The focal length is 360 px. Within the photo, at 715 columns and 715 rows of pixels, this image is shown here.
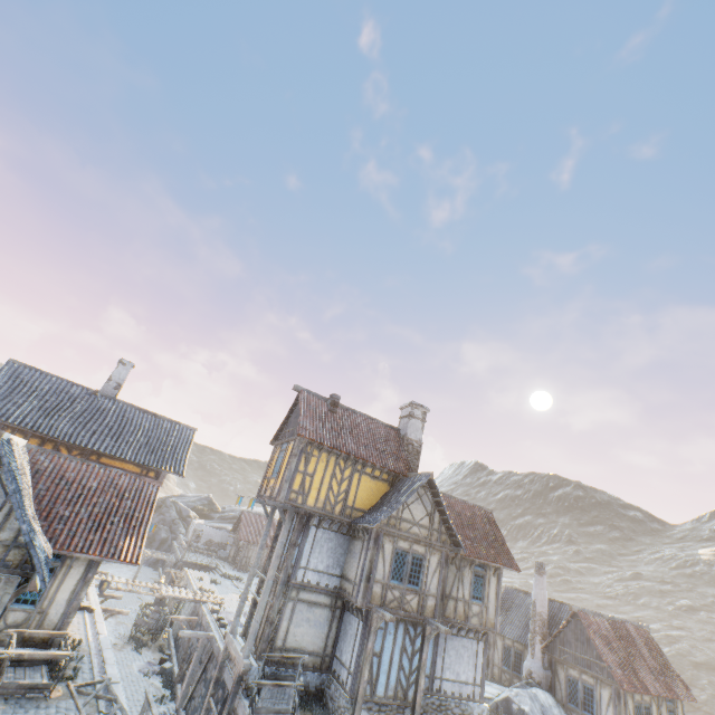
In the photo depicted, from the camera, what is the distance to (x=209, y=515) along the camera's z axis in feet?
193

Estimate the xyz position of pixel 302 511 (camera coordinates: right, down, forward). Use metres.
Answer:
(-2.64, 7.33, 17.06)

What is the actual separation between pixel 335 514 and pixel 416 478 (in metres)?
4.29

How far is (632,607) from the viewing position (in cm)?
6125

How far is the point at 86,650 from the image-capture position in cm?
1388

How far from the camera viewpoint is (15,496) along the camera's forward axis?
877 centimetres

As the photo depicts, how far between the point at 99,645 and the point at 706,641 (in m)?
74.3

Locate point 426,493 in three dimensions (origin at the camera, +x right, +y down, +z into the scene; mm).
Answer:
(3384, 6686, 17609)

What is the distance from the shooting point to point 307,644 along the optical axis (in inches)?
610

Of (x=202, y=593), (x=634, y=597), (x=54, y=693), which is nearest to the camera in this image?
(x=54, y=693)

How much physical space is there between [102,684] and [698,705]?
5933cm

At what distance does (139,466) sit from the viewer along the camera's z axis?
19.7 metres

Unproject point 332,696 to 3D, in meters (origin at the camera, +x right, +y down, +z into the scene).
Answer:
(-1.02, 13.72, 14.46)

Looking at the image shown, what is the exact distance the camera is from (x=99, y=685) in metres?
11.9

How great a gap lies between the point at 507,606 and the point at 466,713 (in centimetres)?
1307

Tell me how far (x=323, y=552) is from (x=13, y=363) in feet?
61.6

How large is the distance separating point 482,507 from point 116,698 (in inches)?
751

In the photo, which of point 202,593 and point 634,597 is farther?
point 634,597

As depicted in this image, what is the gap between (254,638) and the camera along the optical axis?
14.8 metres

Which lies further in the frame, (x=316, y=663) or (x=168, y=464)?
(x=168, y=464)

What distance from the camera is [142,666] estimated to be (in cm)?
2114

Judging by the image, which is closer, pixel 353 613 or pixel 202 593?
pixel 353 613

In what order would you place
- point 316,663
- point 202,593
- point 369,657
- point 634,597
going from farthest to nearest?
point 634,597, point 202,593, point 316,663, point 369,657
